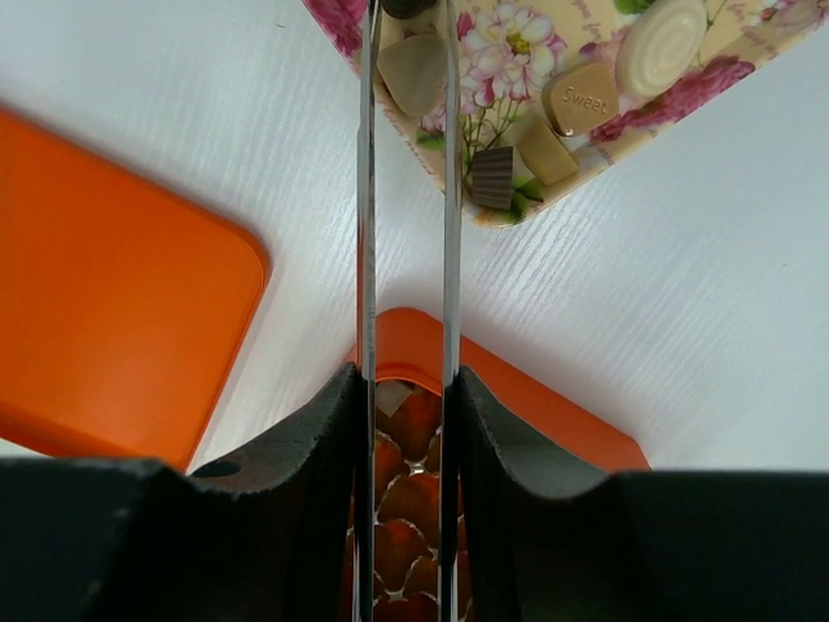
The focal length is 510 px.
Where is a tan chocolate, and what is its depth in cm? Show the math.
Location: (579, 97)
Edge pixels: (548, 115), (614, 82)
Size in the image = √((614 − 548)² + (115 − 82)²) = 74 px
True size ≈ 2.7 cm
Depth = focal length × true size / size in the image = 510 × 2.7 / 74 = 18.6 cm
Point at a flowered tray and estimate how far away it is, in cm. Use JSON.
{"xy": [520, 42], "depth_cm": 19.9}
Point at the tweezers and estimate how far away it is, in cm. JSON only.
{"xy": [367, 375], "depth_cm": 13.3}
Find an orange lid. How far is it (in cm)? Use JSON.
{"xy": [131, 288], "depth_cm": 25.6}
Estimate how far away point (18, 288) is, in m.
0.259
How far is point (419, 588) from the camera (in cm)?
28.7
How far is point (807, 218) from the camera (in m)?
0.229
